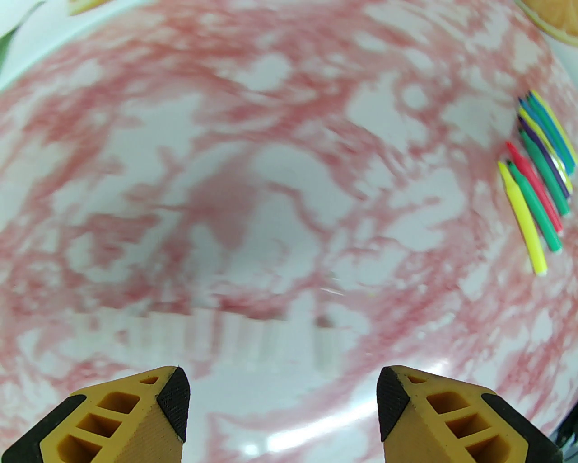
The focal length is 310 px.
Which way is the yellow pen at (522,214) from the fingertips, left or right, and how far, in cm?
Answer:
24.1 right
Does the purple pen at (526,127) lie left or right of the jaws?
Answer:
right
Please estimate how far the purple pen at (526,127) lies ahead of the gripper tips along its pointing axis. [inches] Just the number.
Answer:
7.6
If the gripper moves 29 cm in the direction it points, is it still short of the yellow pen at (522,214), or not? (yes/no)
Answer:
no
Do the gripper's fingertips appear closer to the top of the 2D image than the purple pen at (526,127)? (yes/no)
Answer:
no
